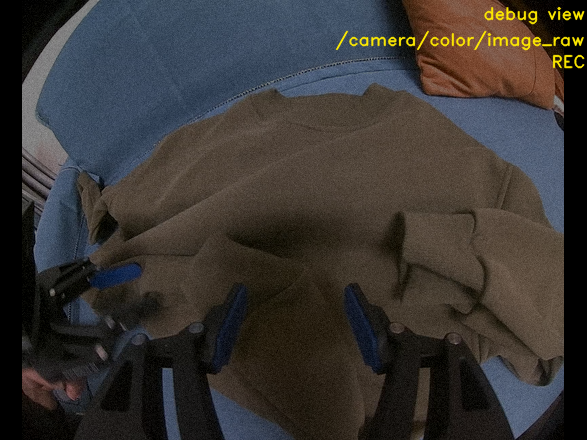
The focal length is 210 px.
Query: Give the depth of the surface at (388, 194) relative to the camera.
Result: 13.0 cm
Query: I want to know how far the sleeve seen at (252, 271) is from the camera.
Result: 12.2 cm
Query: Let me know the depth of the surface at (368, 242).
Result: 13.5 cm
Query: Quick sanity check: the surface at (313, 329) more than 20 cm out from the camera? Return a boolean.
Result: false
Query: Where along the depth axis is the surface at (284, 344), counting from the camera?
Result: 11.0 cm
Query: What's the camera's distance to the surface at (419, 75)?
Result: 20.2 cm
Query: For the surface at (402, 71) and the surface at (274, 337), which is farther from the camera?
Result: the surface at (402, 71)
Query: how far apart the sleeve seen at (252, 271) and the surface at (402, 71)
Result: 34.4 cm
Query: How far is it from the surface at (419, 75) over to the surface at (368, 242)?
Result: 29.2 cm
